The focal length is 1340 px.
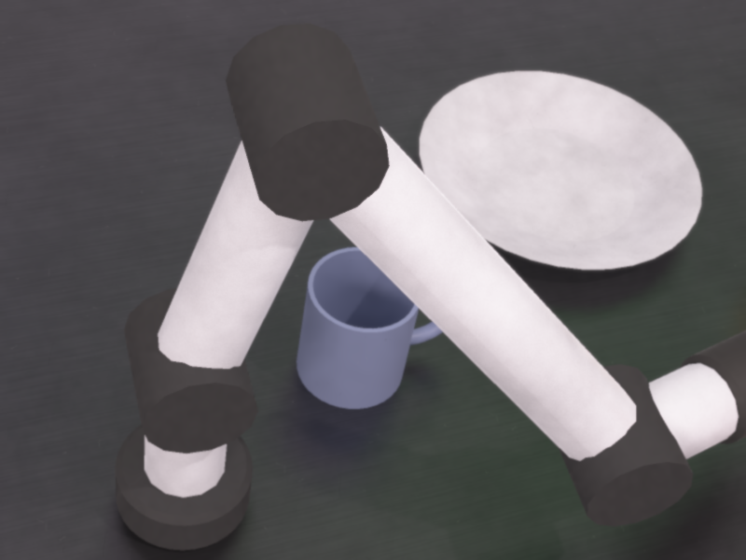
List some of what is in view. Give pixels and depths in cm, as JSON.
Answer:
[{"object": "mug", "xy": [349, 351], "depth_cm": 84.6}]

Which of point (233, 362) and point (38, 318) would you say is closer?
point (233, 362)

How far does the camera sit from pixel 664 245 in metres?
1.000

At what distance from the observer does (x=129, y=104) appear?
1.061 m

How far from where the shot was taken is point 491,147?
1.079 m

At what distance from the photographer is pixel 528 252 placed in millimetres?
979

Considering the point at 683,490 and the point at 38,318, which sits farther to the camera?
the point at 38,318

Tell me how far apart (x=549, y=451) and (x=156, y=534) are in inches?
10.48

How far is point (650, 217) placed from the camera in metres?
1.040

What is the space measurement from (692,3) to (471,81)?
0.291 m

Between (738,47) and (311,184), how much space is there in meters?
0.738

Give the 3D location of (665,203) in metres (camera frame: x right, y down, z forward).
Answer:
(0.228, -0.059, 1.048)

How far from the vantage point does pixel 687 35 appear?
1.226 m

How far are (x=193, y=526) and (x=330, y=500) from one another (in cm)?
9.8

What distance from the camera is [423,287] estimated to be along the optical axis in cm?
65.5

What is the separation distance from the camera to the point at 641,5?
1.249 m

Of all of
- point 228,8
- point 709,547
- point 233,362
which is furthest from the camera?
point 228,8

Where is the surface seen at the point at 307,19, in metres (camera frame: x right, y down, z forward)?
(-0.057, -0.226, 1.166)
